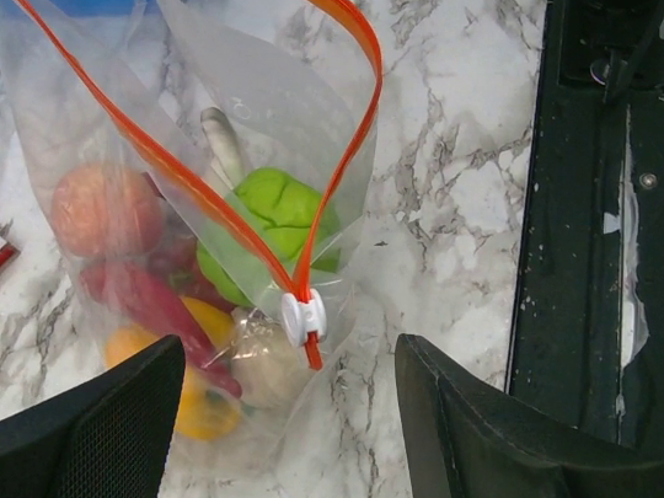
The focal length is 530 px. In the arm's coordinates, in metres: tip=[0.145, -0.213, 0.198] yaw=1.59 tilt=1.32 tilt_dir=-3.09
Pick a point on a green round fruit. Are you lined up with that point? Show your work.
Green round fruit: at (278, 199)
Where the gripper would land if lowered straight down: (335, 446)
Gap right in the image ≈ -0.013 m
Gap up in the image ≈ 0.088 m
Image right, in the arm's axes = (cos(yaw), sin(yaw)) = (cos(1.59), sin(1.59)) = (-0.019, 1.000)
Image up, in the arm's axes = (-sin(yaw), cos(yaw)) = (-1.000, -0.019)
Move = gap right × image right + gap up × image up = -0.013 × (-0.019, 1.000) + 0.088 × (-1.000, -0.019) = (-0.088, -0.015) m
Target = tip + move = (0.145, -0.213) + (-0.088, -0.015) = (0.057, -0.228) m
Length of the move = √((-0.088)² + (-0.015)²) = 0.089 m
Lined up (within 0.02 m)? 0.089 ≥ 0.02, so no
